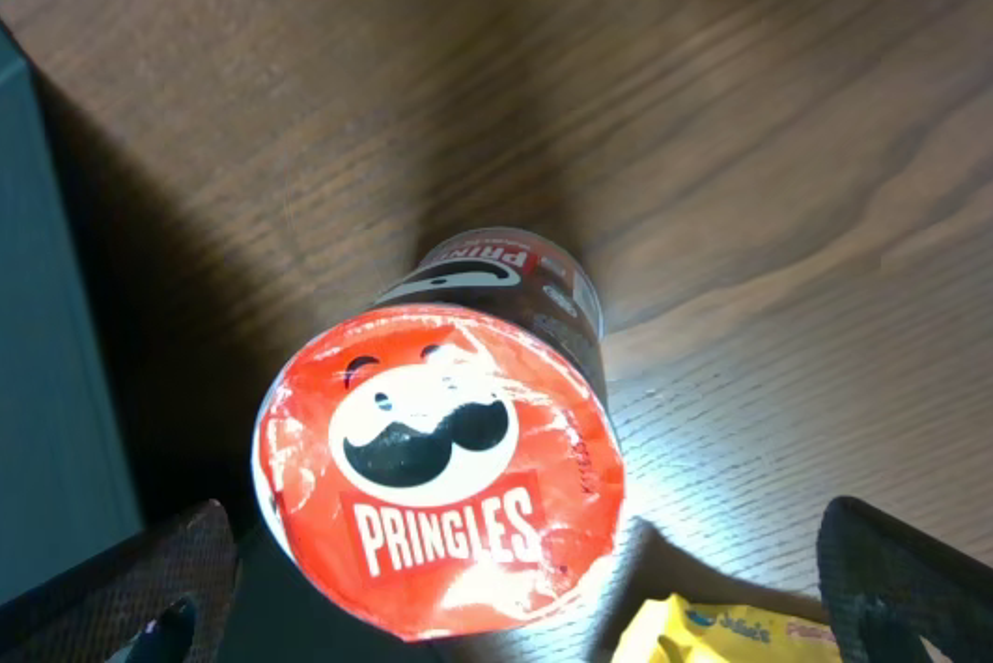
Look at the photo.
In a depth map where nearer surfaces are rendered brighter, which of the yellow packet near (678, 632) or the lid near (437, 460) would appear darker?
The yellow packet
Counting sideways only, which of the yellow packet near (678, 632) or the lid sits farther from the left side of the frame?
The yellow packet
If the camera's view of one object were obstructed by the other after lining them up, which would be getting obstructed, the yellow packet near (678, 632) or the lid?
The yellow packet
After trading the spots of the yellow packet near (678, 632) and the lid, which way would the lid have moved in the picture, left or right?
Right
